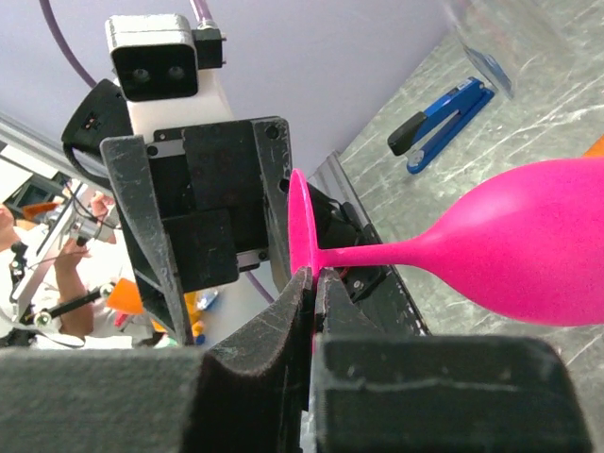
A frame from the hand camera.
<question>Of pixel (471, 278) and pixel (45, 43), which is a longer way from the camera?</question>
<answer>Pixel (45, 43) is the farther one.</answer>
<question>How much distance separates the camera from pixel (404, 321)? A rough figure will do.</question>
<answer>Close to 45 centimeters.</answer>
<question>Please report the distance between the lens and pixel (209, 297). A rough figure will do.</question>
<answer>94 centimeters from the camera.</answer>
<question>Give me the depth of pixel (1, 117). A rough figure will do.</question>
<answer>It's roughly 71 centimeters from the lens.</answer>
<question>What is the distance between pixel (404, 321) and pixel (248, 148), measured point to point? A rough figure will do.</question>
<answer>Roughly 29 centimeters.</answer>
